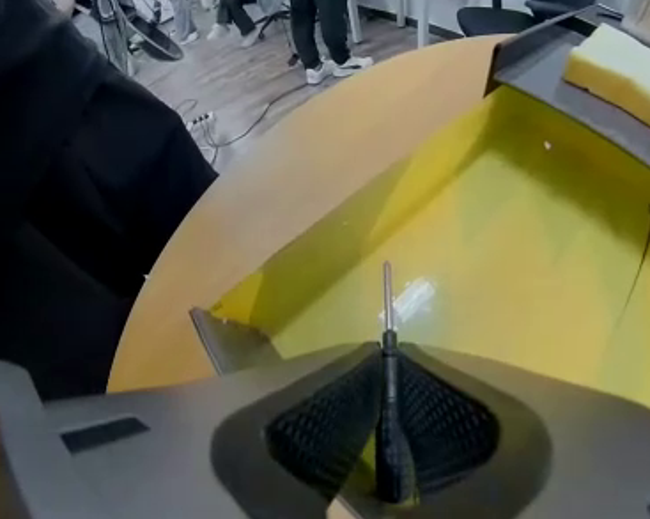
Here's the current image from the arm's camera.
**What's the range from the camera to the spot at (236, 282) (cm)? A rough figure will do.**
The depth is 18 centimeters.

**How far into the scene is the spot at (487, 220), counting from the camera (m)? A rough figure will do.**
Roughly 0.14 meters.

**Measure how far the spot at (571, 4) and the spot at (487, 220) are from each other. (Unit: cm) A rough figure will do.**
142 centimeters

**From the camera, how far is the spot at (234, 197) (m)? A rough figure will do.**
The camera is 0.21 meters from the spot at (234, 197).

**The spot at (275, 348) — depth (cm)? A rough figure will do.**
Looks like 15 centimeters.

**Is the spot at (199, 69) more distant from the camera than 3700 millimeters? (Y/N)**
N

